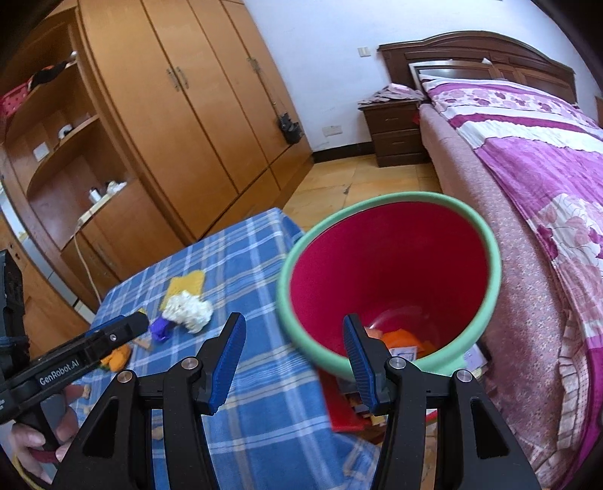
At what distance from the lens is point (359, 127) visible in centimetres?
179.8

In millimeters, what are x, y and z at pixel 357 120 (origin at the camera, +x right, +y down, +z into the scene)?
(544, -1212, 1756)

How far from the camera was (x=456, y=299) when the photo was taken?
0.909ft

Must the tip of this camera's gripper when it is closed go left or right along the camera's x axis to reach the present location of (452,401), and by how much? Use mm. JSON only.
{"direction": "right", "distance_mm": 53}

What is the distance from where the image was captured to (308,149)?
2.04 meters

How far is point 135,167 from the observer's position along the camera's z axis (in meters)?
0.76

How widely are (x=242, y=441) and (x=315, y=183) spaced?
185.6 cm

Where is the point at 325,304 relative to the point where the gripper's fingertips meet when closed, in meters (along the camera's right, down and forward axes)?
(0.042, 0.033, 0.212)

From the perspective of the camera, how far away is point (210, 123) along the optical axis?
1.03 m

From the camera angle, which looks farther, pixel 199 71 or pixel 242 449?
pixel 199 71

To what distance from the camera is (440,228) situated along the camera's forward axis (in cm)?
26.3

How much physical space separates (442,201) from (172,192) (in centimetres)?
98.1

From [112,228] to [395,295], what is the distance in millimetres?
1009

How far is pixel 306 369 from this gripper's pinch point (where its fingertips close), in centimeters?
10.0

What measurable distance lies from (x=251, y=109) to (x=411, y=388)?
1650 millimetres

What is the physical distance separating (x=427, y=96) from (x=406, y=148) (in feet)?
1.53

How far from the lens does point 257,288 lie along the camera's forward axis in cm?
31.2

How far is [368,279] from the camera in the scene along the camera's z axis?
388mm

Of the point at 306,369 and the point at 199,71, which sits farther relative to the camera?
the point at 199,71

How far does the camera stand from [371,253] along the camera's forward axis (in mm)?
355

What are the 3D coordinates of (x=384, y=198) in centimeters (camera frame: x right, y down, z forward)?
(12.2, -8.2, 30.1)

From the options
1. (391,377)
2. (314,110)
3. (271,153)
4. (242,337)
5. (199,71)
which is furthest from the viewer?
(314,110)

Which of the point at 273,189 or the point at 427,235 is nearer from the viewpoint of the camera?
the point at 427,235

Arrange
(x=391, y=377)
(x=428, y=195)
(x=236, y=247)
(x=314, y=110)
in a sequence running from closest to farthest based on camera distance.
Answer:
(x=391, y=377) < (x=428, y=195) < (x=236, y=247) < (x=314, y=110)

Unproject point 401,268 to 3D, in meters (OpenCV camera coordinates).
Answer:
(0.176, 0.018, 0.362)

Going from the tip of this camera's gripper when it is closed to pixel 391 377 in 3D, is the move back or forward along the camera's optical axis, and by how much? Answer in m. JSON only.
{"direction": "back", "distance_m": 0.059}

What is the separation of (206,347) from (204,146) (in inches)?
46.44
